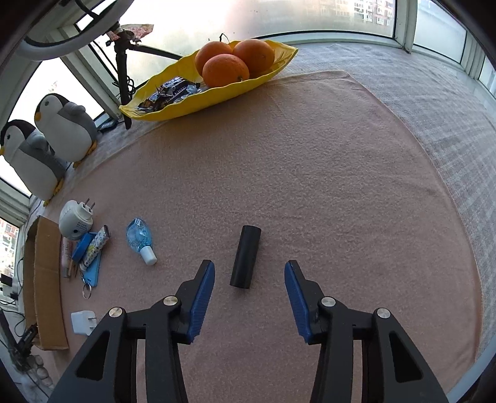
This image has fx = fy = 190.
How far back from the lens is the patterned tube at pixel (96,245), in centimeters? 19.3 cm
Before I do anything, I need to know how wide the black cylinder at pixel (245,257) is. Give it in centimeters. 1.7 cm
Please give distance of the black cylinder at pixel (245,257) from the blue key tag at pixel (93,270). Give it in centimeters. 22.3 cm
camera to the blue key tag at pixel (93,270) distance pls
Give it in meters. 0.195 m
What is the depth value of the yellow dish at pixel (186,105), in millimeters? 204 mm
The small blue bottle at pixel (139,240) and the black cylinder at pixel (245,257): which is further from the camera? the small blue bottle
